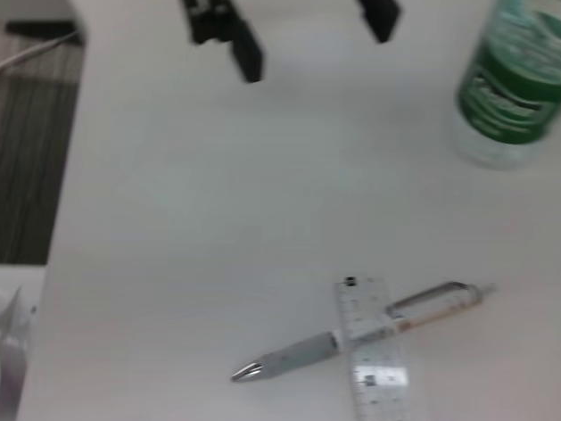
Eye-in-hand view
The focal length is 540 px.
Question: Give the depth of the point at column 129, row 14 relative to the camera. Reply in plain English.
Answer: The camera sees the point at column 129, row 14 at a depth of 39 centimeters.

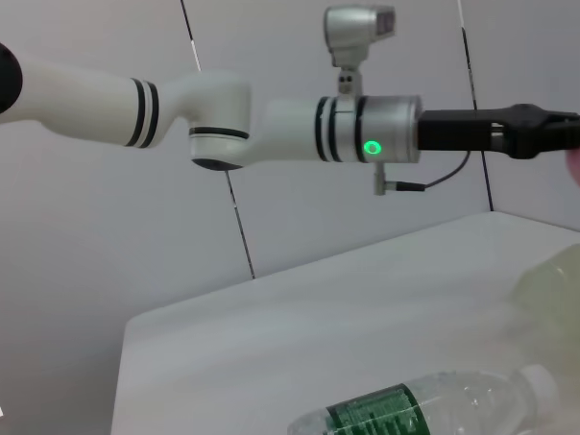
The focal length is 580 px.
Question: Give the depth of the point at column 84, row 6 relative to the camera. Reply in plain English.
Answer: The camera sees the point at column 84, row 6 at a depth of 79 centimeters.

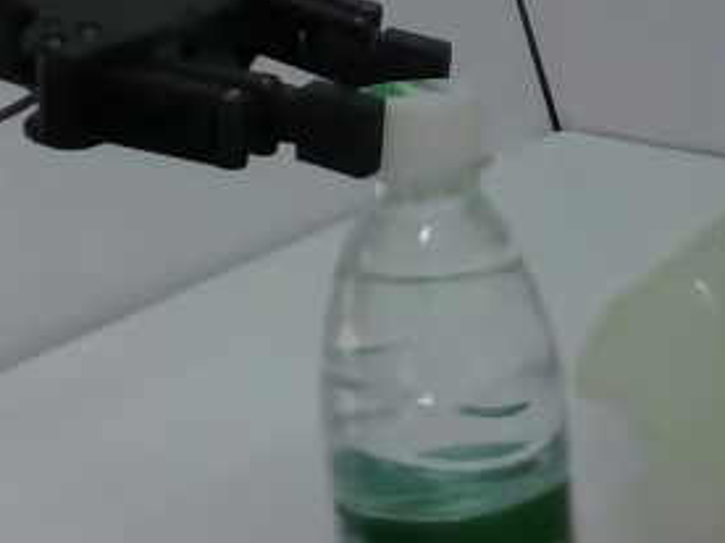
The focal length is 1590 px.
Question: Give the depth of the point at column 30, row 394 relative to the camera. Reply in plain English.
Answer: The camera sees the point at column 30, row 394 at a depth of 83 centimeters.

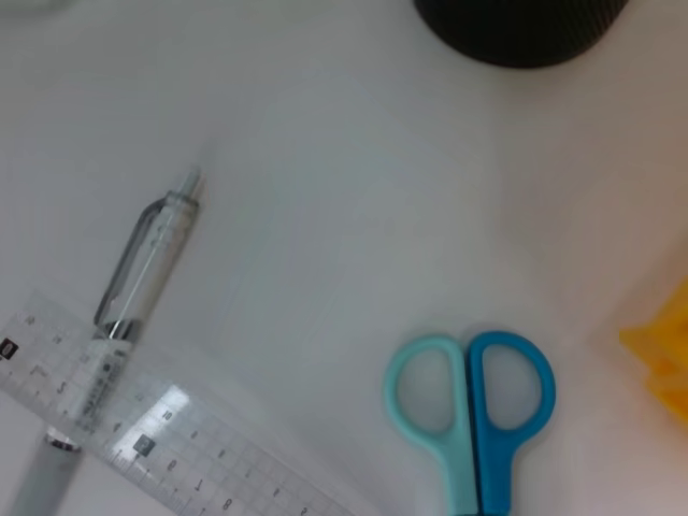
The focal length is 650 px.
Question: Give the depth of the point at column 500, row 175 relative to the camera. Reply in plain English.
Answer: The camera sees the point at column 500, row 175 at a depth of 22 centimeters.

